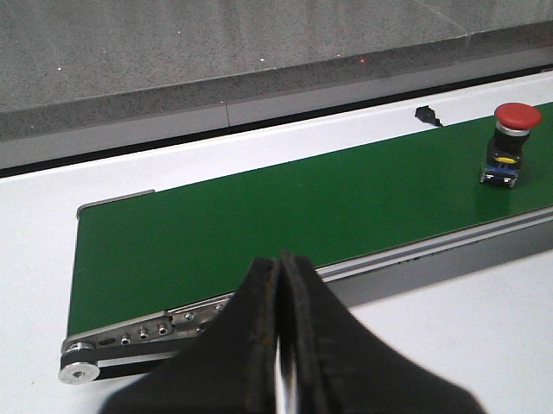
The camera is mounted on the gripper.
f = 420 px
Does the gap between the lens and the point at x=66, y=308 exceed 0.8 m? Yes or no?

no

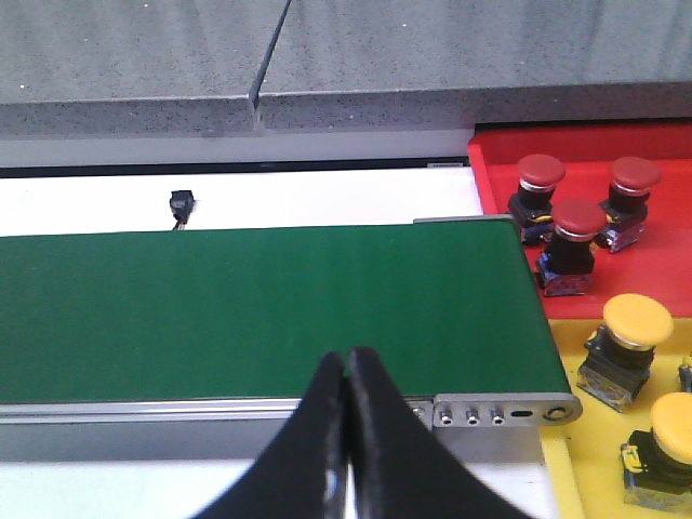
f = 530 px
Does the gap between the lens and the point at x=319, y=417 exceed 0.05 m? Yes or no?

yes

